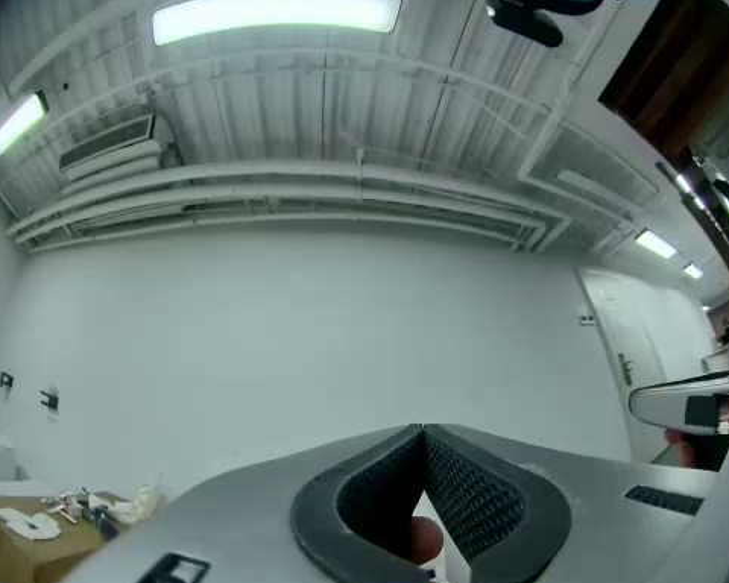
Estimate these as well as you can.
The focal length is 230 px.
Find the depth of the spot at <342, 321>.
1.4 meters
Quick one: depth of the spot at <456, 269>?
1.6 meters
How far is the spot at <337, 327> from me, looking through this camera?
1.4 meters
For this image, determine the depth of the spot at <327, 198>.
1.7 meters
Where along the depth axis is the spot at <559, 138>, counting from the camera?
1.2 meters
How far is the spot at <570, 187> from where the picture was taken?
1.3 meters
